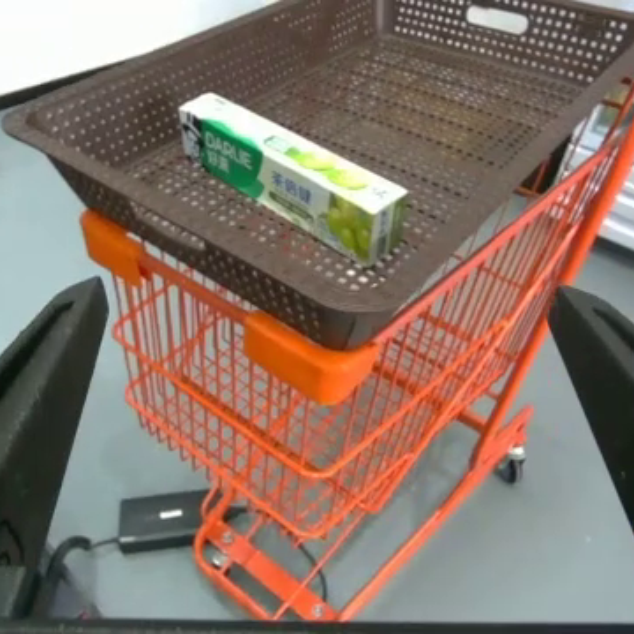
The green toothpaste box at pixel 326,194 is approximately 2.4 inches in width.
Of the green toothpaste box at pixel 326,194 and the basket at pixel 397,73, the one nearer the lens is the green toothpaste box.
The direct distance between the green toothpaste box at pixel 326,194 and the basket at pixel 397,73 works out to 12.6 inches.
